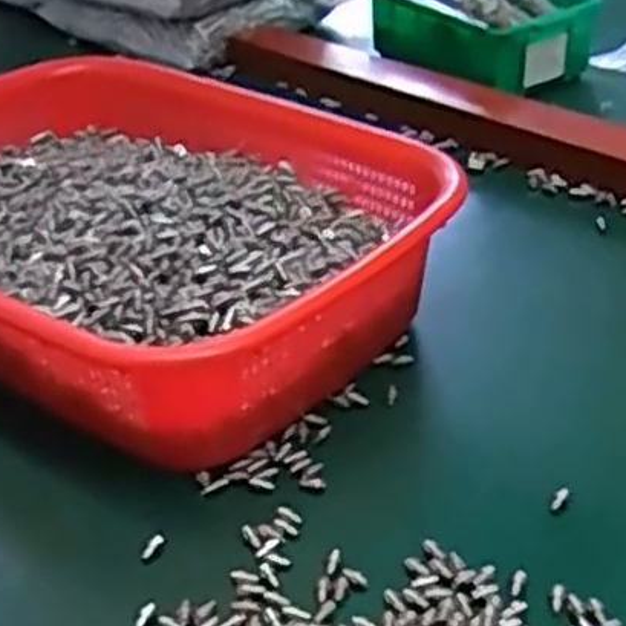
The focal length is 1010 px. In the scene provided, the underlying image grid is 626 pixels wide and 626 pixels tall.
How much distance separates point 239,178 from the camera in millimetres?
510

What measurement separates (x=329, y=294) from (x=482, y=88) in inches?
13.15

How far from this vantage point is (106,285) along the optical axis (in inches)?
16.92

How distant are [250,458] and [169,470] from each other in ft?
0.107

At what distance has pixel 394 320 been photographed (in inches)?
17.70

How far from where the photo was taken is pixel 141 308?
0.417 meters

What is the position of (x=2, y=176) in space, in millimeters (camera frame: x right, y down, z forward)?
(-159, -69, 525)

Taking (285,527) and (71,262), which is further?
(71,262)

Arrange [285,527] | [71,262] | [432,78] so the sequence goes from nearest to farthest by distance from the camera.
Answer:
[285,527] < [71,262] < [432,78]

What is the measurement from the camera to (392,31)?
75.0 centimetres

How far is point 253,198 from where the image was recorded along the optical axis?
1.619 ft

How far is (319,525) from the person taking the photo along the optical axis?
14.70 inches

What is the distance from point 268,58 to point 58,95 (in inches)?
9.17

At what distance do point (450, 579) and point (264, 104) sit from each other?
284 millimetres

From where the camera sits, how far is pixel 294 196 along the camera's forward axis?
0.506 m

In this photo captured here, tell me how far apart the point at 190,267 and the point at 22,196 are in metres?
0.124

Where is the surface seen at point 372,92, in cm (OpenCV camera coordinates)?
(4.0, -14.8, 69.8)

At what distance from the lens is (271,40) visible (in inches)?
31.08

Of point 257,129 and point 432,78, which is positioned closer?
point 257,129

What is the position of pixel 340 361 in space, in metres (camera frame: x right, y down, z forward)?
(0.012, 0.021, 0.426)

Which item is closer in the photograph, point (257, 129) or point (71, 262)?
point (71, 262)

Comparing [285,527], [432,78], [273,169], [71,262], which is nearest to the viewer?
[285,527]
